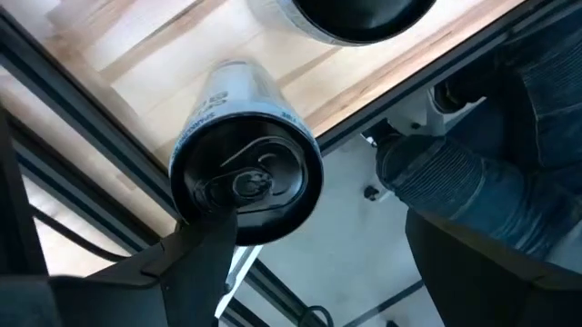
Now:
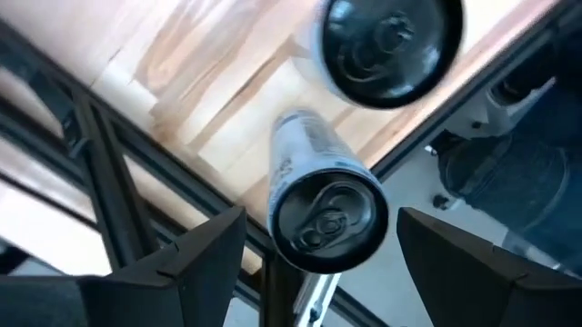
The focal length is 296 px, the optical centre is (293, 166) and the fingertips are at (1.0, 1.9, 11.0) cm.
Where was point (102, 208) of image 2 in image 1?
out of view
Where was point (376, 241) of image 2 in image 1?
[301, 218]
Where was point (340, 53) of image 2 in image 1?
out of view
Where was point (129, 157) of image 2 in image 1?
[5, 69]
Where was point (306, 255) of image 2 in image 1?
[206, 213]
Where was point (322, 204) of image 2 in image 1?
[248, 158]
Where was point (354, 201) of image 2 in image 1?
[286, 166]
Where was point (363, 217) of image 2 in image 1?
[291, 188]
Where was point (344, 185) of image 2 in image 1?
[280, 143]
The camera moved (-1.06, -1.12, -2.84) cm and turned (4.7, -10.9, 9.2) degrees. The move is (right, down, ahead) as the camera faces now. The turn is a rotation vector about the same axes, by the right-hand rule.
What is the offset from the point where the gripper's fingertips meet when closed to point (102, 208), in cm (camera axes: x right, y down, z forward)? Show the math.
Match in image 1: out of view, so can't triangulate
Depth by eye ≈ 18.7 cm
Right of the camera ≈ -12.3 cm
Down from the camera ≈ 2.7 cm
From the fingertips = (right, down, depth) - fingertips = (-12.3, 2.7, 18.7) - (1.0, 1.9, 11.0) = (-13.3, 0.8, 7.7) cm
Between the fingers? no
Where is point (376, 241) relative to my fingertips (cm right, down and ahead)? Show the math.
Match in image 1: (301, 218)
Lens distortion: small
Corrected for the turn = (301, 218) rotated by (-4.7, 10.9, -9.2) degrees = (370, 238)
Shift in x = 370 - 376 = -6 px, too small to triangulate
Depth by eye ≈ 14.2 cm
Right of the camera = (x - centre x) × depth / focal length = (376 - 293) × 14.2 / 296 = 4.0 cm
Down from the camera = (y - centre y) × depth / focal length = (241 - 166) × 14.2 / 296 = 3.6 cm
From the fingertips = (right, down, depth) - fingertips = (4.0, 3.6, 14.2) - (1.0, 1.9, 11.0) = (3.0, 1.7, 3.2) cm
Between the fingers? no
